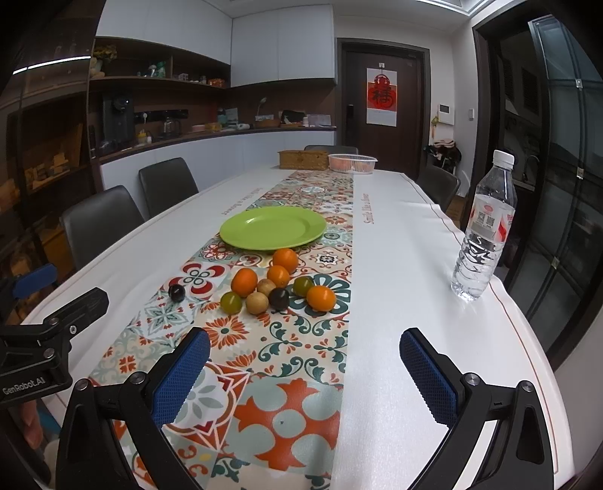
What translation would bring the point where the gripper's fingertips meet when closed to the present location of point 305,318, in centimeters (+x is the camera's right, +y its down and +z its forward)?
(-0.1, 3.5, 14.7)

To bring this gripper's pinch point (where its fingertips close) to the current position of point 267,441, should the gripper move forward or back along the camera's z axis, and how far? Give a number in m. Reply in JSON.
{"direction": "forward", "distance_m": 0.019}

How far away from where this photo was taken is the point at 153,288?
1.054 feet

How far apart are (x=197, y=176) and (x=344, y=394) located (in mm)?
1651

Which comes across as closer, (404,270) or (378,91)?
(404,270)

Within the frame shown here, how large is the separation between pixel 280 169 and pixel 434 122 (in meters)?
1.838

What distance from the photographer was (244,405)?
17.7 centimetres

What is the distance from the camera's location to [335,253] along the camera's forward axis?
1.358 ft

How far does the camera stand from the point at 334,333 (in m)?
0.258

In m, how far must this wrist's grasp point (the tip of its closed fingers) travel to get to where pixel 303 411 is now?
0.109

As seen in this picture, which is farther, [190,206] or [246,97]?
[246,97]

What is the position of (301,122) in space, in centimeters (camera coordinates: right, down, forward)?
(-3.5, -136.8, 203.4)

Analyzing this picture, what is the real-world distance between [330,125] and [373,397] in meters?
2.375

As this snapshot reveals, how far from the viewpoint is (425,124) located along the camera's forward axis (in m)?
1.865

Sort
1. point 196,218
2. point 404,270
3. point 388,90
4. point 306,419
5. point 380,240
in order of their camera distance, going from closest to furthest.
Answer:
1. point 306,419
2. point 404,270
3. point 380,240
4. point 196,218
5. point 388,90

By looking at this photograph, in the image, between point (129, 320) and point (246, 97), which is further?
point (246, 97)

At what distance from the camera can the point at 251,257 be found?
0.402 meters

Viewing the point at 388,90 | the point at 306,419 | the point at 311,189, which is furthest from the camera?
the point at 388,90

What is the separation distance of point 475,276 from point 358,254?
20.8 cm

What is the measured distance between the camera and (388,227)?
1.689ft

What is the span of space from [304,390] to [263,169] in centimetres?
120.8

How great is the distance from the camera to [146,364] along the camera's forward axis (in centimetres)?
20.0

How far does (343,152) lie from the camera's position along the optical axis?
137.2cm

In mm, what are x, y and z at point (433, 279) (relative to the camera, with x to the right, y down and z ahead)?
(212, 32, 343)

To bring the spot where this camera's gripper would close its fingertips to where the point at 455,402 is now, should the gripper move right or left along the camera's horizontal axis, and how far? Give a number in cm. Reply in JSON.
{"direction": "right", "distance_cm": 4.9}

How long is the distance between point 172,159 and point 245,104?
1.442m

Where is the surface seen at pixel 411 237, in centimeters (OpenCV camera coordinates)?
(23.4, -4.8, 47.3)
